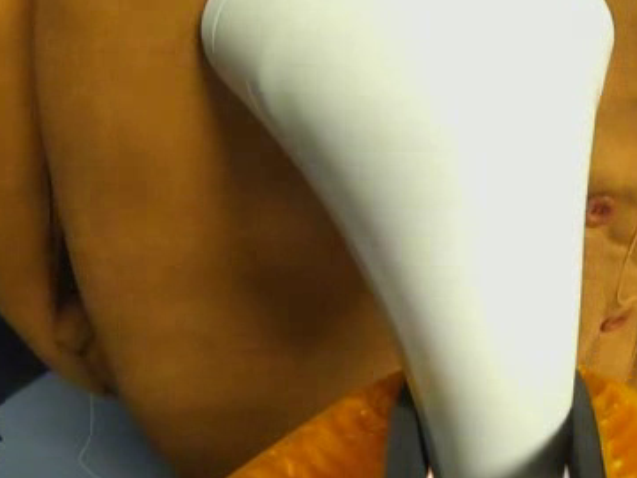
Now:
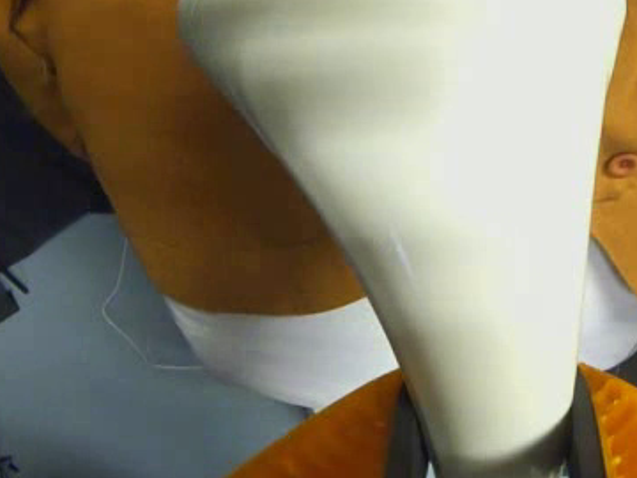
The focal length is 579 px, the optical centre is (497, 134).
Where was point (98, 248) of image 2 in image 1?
[65, 407]
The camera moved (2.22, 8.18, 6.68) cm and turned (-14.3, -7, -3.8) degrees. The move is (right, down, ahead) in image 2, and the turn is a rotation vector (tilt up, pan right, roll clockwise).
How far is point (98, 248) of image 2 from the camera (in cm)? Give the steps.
Match in image 1: (65, 407)
Lens distortion: too large to triangulate
Estimated depth ≈ 97.4 cm
